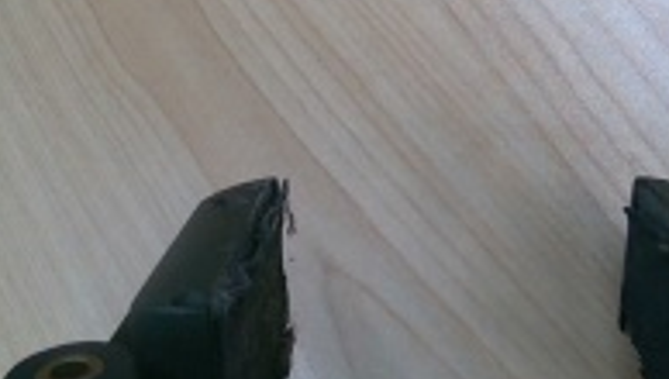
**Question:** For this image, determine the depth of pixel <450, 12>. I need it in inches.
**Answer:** Approximately 5.6 in.

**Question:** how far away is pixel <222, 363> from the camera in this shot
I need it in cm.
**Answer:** It's roughly 7.3 cm from the lens.

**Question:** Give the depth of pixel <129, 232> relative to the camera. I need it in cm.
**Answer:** The depth is 16.4 cm.

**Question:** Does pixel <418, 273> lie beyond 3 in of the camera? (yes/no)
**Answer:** Yes

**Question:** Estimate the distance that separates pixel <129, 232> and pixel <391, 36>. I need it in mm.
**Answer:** It comes to 70 mm.

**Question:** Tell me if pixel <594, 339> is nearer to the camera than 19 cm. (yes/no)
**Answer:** Yes

